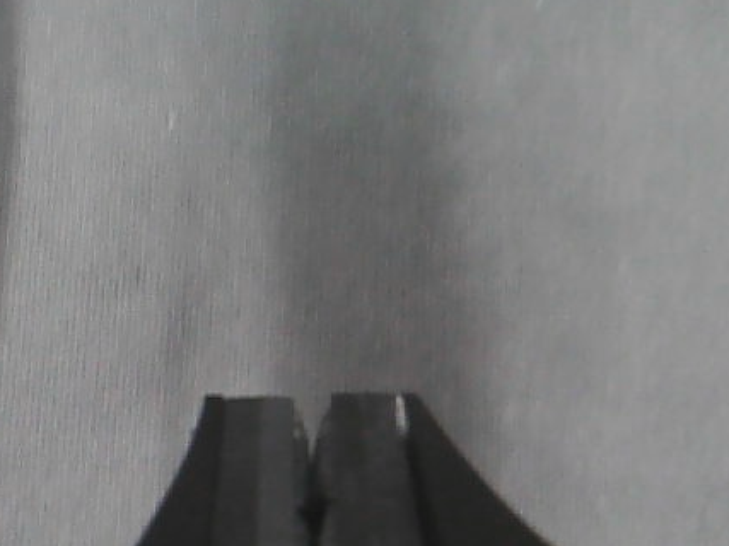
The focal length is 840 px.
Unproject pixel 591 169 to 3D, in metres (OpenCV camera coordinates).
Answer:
(0.083, -0.039, 0.318)

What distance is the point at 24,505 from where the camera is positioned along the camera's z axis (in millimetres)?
295

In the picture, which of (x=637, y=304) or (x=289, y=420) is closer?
(x=289, y=420)

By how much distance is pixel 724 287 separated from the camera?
1.049ft

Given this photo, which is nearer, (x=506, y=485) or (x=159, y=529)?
(x=159, y=529)

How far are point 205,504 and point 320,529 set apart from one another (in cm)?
1.3

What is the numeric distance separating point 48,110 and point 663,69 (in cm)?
23.0

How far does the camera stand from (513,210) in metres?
0.314

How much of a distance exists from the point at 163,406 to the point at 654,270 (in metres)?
0.185

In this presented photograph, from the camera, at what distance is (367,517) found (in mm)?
95

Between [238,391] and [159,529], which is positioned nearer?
[159,529]

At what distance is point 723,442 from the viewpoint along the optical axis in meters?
0.315

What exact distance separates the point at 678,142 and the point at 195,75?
0.181 metres

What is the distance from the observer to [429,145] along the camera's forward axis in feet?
1.027

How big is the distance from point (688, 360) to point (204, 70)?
0.205 metres

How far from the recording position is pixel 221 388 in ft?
0.993

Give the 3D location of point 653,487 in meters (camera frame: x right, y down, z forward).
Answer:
(0.100, 0.075, 0.311)

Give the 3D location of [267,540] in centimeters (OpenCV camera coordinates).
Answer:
(-1.0, 2.8, 8.9)

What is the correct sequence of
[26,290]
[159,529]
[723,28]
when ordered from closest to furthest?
[159,529]
[26,290]
[723,28]

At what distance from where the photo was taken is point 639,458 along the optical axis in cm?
31.1

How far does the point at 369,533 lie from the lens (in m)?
0.093

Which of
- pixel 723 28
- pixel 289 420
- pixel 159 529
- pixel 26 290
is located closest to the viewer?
pixel 159 529

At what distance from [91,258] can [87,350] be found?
0.109 ft
